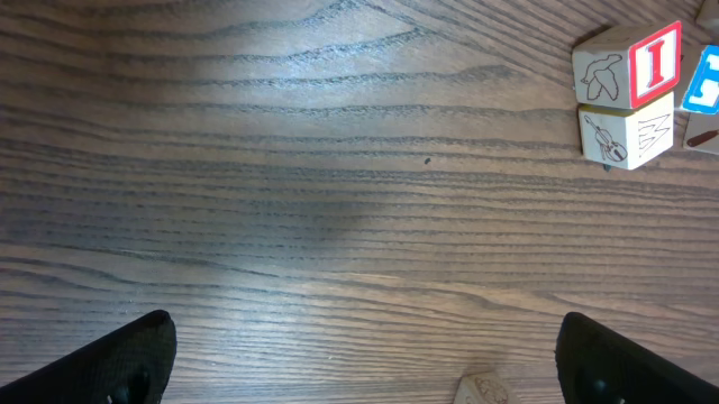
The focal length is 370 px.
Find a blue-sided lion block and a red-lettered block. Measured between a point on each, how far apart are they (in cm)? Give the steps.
Blue-sided lion block: at (698, 88), depth ~ 17.9 cm
Red-lettered block: at (625, 62), depth ~ 16.0 cm
Gap in the image plane ~ 5.0 cm
Depth gap = 17.9 - 16.0 = 1.9 cm
Distance = sqrt(gap in the image plane**2 + depth gap**2) = sqrt(5.0**2 + 1.9**2) = 5.3 cm
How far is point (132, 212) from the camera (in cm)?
14.6
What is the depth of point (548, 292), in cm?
24.7
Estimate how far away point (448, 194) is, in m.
0.192
